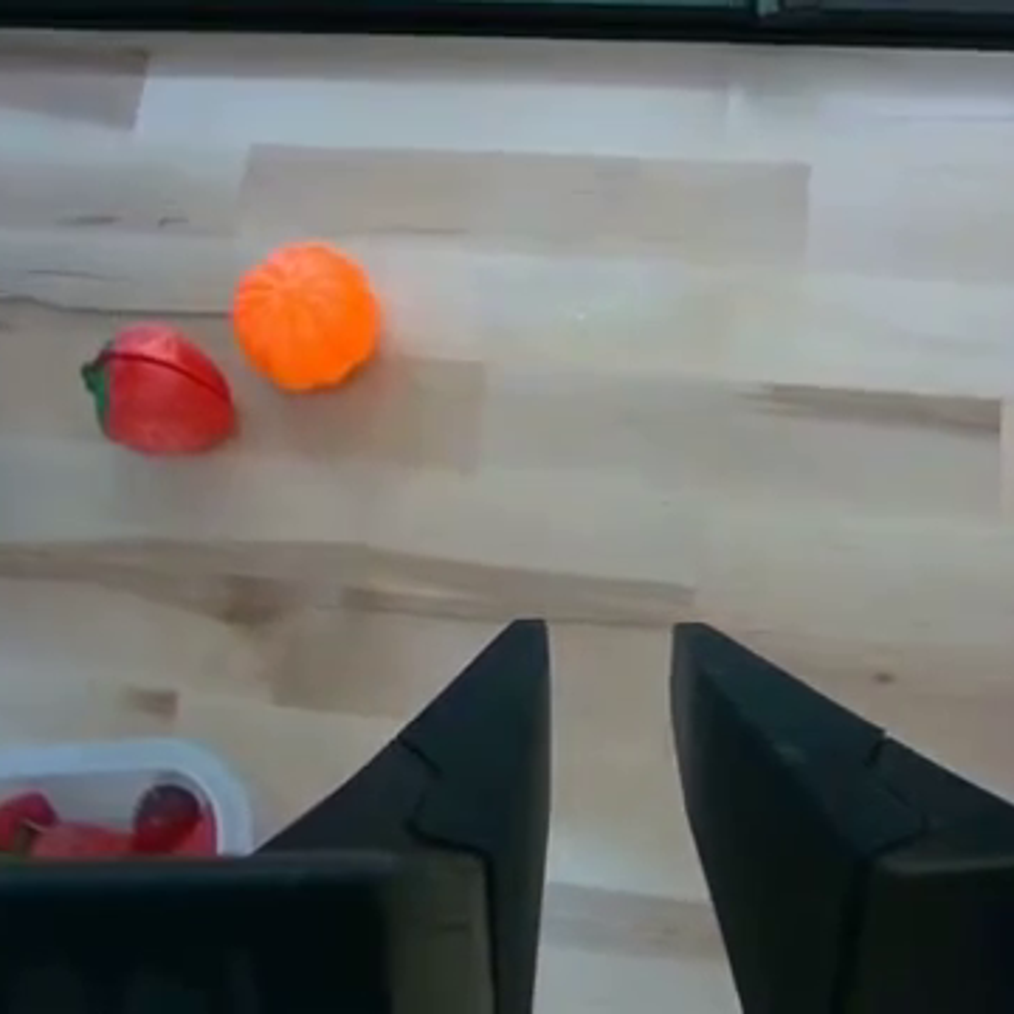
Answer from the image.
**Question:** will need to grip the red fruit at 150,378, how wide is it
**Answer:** 4.7 cm

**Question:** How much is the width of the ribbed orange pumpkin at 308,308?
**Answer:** 4.9 cm, roughly.

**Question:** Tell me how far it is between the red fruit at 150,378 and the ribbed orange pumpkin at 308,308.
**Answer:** ~5.9 cm

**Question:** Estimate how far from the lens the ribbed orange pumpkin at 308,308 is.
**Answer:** About 31.6 cm from the camera.

